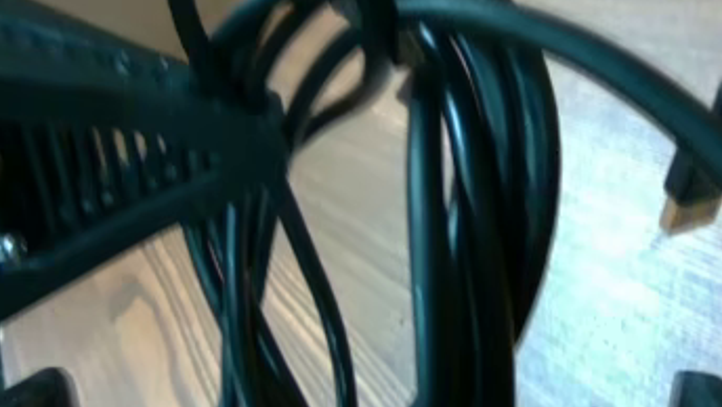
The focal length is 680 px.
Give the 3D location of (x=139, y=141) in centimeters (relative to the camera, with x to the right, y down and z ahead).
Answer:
(-4.8, -1.4, 15.1)

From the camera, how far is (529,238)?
9.8cm

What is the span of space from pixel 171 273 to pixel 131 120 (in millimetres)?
473

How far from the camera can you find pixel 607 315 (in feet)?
0.995

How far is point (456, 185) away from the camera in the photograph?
9.7 centimetres

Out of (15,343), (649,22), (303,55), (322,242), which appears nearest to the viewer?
(649,22)

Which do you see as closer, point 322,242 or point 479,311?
point 479,311

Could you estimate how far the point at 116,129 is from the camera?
5.57 inches

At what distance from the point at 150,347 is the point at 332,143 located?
219 mm

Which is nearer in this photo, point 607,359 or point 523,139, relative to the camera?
point 523,139

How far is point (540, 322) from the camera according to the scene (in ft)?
1.066

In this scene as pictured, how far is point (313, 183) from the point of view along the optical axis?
0.515 metres

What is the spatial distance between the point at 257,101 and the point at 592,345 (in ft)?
0.700

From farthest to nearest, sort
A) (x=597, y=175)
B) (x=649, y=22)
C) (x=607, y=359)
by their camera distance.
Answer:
(x=649, y=22) → (x=597, y=175) → (x=607, y=359)

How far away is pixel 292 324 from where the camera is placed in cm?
44.9

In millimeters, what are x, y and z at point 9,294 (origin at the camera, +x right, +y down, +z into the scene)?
(-75, 19, 150)

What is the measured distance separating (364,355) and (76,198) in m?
0.265

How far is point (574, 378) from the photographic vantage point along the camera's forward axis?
0.984 ft

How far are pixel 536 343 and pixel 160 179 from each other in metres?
0.222

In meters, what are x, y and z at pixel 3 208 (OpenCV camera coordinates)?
(-0.074, 0.001, 0.143)

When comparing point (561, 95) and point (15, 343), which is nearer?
point (561, 95)

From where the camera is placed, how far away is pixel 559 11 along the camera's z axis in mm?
426

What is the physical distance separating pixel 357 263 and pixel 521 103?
344 mm
